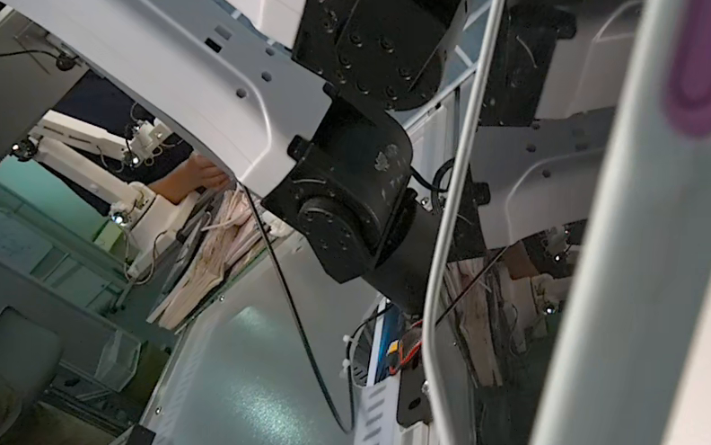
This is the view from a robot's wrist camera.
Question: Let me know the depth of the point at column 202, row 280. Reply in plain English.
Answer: Looks like 87.7 centimeters.

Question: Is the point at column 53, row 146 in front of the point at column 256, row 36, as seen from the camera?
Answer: nope

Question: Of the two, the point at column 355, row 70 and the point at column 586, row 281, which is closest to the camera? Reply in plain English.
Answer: The point at column 586, row 281, it seems.

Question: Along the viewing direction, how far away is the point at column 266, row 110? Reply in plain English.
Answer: Estimated at 33.4 centimeters.

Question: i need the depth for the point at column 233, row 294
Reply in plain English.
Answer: Estimated at 81.7 centimeters.

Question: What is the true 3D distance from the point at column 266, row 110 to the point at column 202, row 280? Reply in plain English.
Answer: 57.9 centimeters

